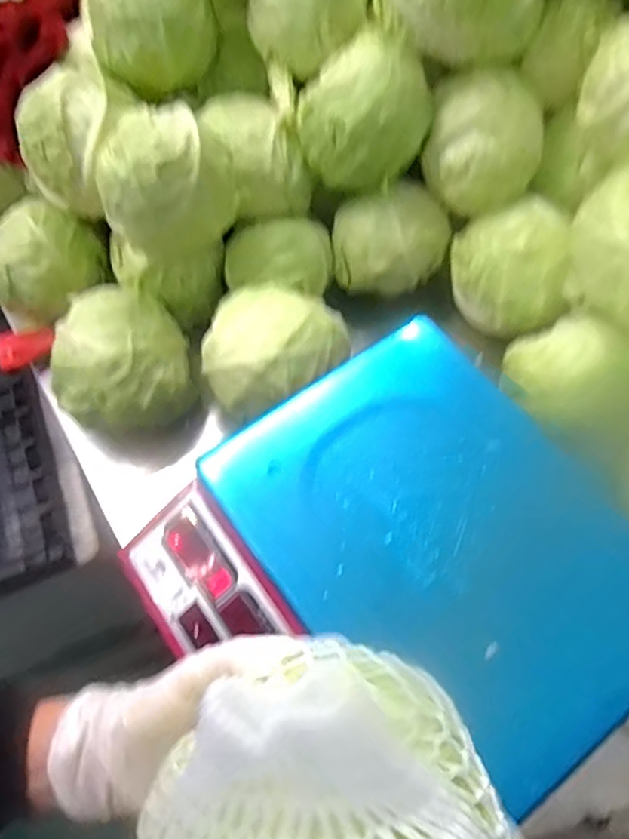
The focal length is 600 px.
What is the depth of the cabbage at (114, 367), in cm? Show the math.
Edges: (49, 358), (189, 358)
Actual span: about 12.4 cm
Apparent span = 189 - 49 = 140 px
Depth = focal length * actual span / apparent span = 600 * 12.4 / 140 = 53.1 cm
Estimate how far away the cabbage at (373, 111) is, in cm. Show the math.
Edges: (366, 29), (366, 190)
Actual span: about 14.0 cm
Apparent span = 190 - 29 = 161 px
Depth = focal length * actual span / apparent span = 600 * 14.0 / 161 = 52.2 cm
